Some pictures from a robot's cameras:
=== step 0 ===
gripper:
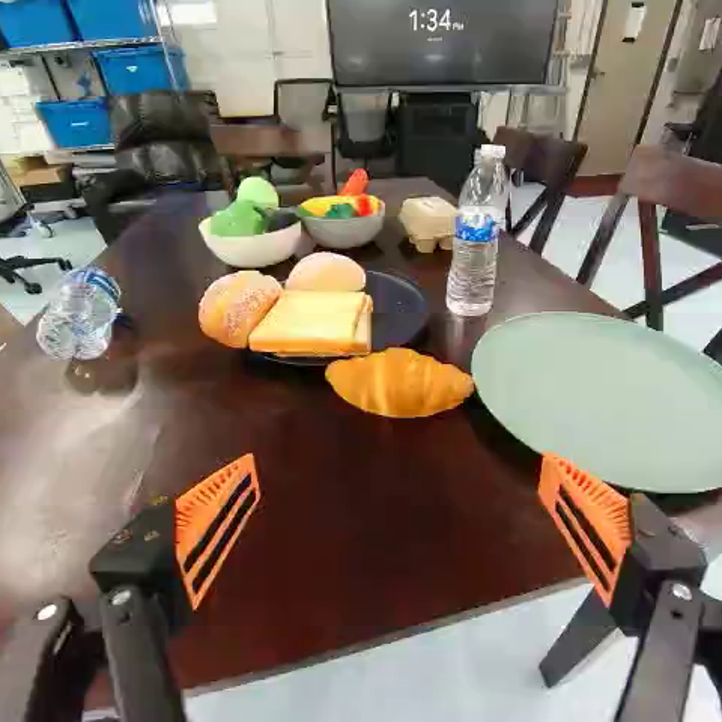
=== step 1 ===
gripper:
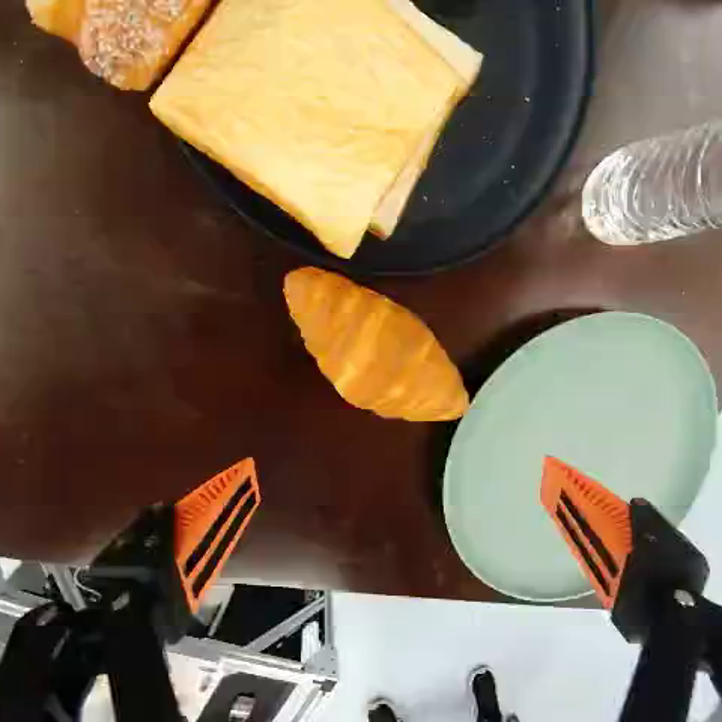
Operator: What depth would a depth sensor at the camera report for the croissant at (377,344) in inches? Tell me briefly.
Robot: 8.0 inches, roughly.
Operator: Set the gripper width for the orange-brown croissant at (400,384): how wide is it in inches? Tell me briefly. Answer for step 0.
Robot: Close to 2.5 inches.
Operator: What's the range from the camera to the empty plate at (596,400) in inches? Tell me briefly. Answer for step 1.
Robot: The empty plate at (596,400) sits about 11.5 inches away.
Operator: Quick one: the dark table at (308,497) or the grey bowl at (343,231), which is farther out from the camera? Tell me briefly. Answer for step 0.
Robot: The more distant is the grey bowl.
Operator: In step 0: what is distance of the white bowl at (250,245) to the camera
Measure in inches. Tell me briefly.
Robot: About 21.7 inches from the camera.
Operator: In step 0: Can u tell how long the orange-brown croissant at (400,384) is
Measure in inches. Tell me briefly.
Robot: Around 5.4 inches long.
